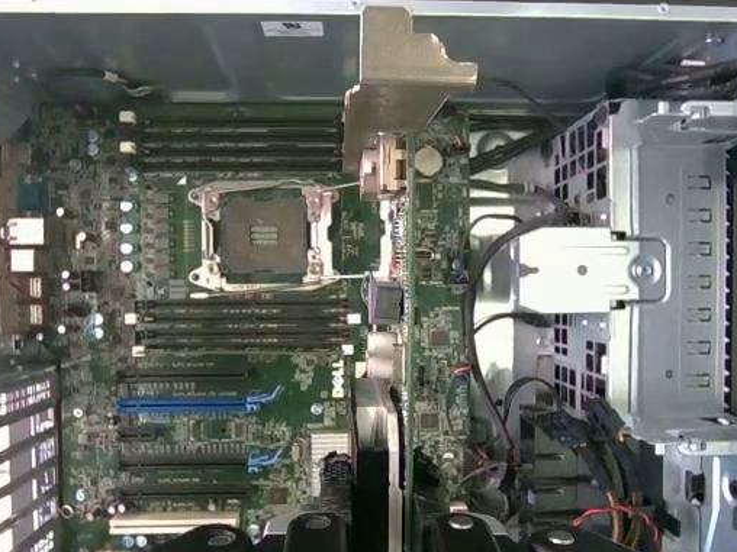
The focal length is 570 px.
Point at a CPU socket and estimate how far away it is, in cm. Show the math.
Location: (264, 228)
Endpoints: (202, 235), (327, 235)
Size in the image = 327 - 202 = 125 px
Real size ≈ 8.5 cm
Depth = focal length × real size / size in the image = 570 × 8.5 / 125 = 38.8 cm
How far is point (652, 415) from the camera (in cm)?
32.2
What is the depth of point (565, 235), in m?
0.321
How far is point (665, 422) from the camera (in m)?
0.306
